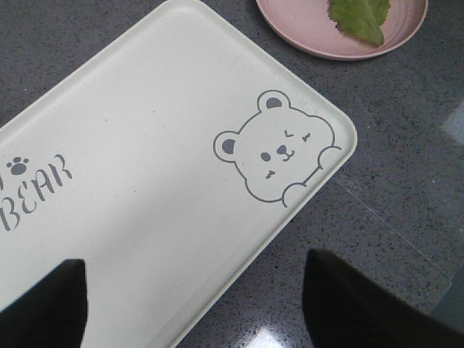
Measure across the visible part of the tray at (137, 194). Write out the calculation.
Real span ≈ 26.7 cm
Opposite edges: (36, 101), (232, 281)
Span in pixels = √((232 - 36)² + (281 - 101)²) = 266 px
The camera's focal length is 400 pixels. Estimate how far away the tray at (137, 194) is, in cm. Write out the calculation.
Depth = focal length · real span / span in pixels = 400 · 26.7 / 266 = 40.2 cm
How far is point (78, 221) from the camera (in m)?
0.385
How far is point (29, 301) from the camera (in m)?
0.089
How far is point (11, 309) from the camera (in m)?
0.086
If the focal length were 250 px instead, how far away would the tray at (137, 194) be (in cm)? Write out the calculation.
Depth = focal length · real span / span in pixels = 250 · 26.7 / 266 = 25.1 cm
